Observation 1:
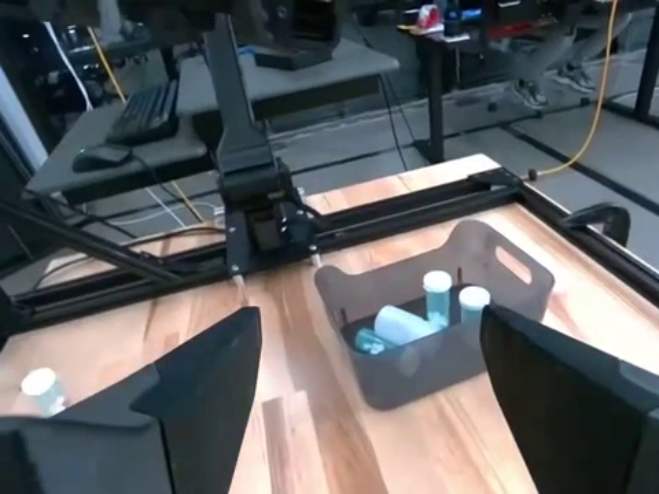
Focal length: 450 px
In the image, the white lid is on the right.
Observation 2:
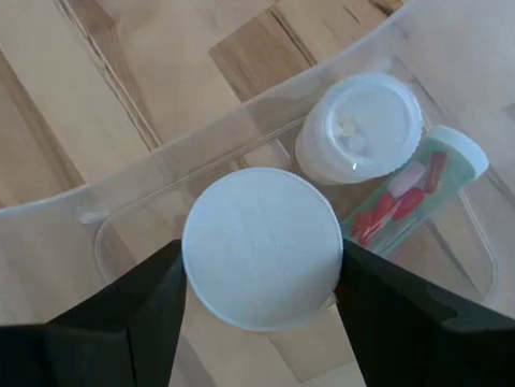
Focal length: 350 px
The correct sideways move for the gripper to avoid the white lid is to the left.
